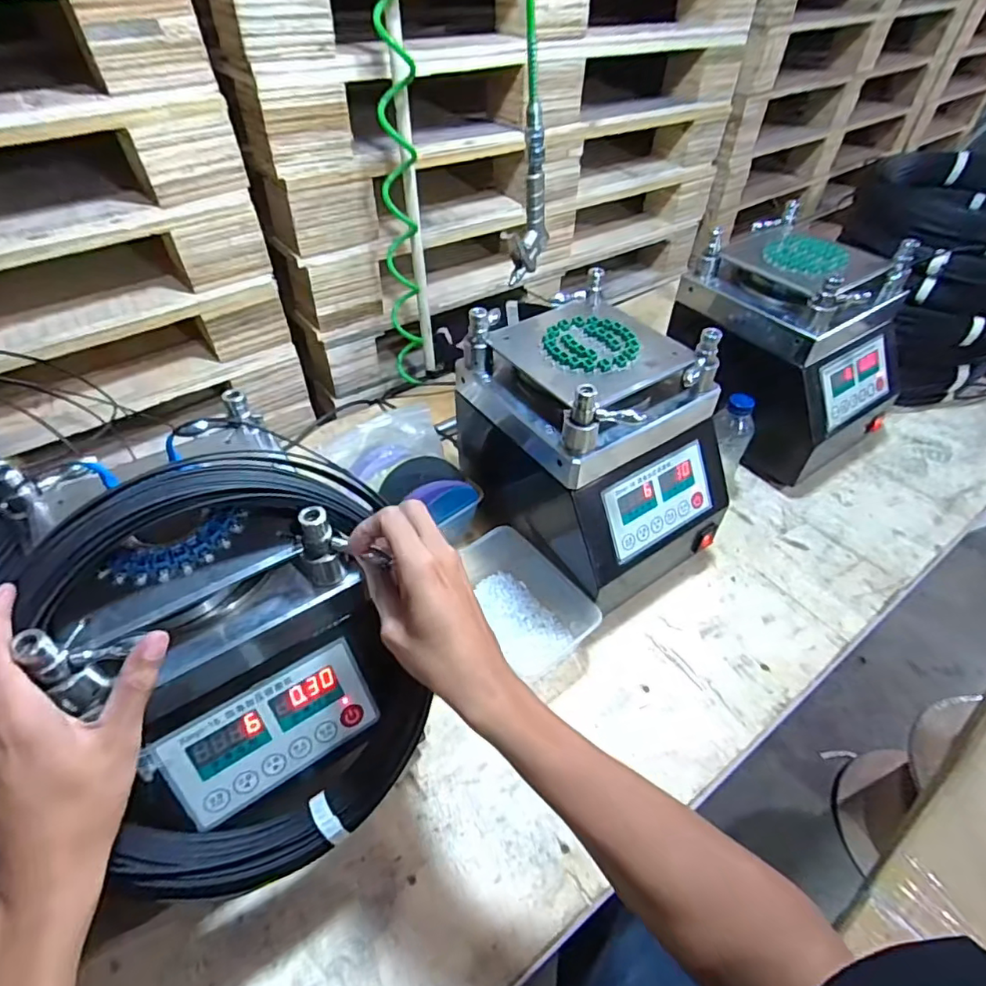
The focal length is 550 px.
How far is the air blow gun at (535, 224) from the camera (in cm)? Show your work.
Opposite edges: (527, 106), (527, 277)
Real span ≈ 19.8 cm
Apparent span = 277 - 106 = 171 px
Depth = focal length × real span / apparent span = 550 × 19.8 / 171 = 63.7 cm
